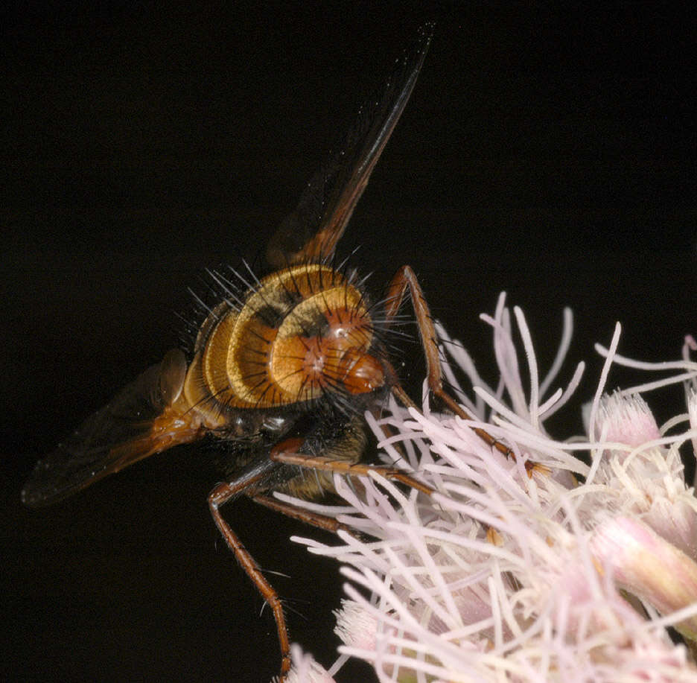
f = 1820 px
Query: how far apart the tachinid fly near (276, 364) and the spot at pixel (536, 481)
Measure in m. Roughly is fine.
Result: They're about 0.01 m apart.
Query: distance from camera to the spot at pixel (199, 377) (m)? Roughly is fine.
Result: About 0.06 m.
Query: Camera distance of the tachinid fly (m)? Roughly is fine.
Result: 0.06 m.
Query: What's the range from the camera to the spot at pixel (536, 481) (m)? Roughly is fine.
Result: The spot at pixel (536, 481) sits about 0.06 m away.
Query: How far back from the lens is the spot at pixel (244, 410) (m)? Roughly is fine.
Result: 0.06 m.
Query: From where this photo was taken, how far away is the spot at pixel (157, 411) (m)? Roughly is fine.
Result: 0.06 m.
